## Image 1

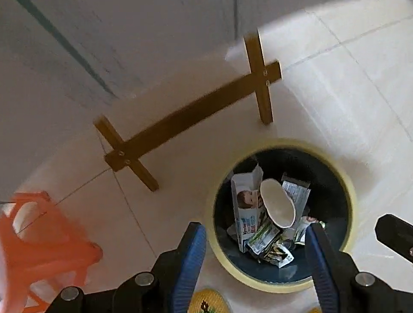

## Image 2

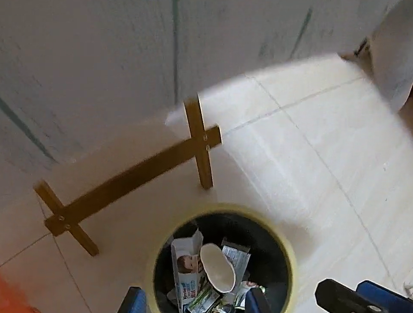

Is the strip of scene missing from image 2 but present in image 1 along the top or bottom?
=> bottom
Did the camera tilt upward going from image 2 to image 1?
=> no
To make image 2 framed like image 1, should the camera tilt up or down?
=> down
